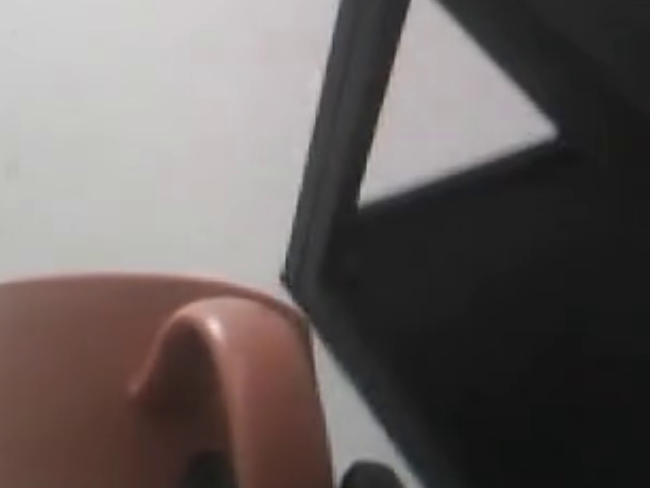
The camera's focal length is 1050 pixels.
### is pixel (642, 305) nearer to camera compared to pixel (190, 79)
yes

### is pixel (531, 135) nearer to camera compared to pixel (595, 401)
no

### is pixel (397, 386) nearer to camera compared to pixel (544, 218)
yes

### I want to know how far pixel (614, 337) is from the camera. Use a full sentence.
Pixel (614, 337) sits 43.5 cm from the camera.

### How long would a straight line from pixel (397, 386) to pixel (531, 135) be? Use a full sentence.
The distance from pixel (397, 386) to pixel (531, 135) is 18.1 cm.

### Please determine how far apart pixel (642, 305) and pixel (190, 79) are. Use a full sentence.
Pixel (642, 305) and pixel (190, 79) sit about 23.7 cm from each other.

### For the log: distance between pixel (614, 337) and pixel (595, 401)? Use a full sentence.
The actual distance between pixel (614, 337) and pixel (595, 401) is close to 3.6 cm.

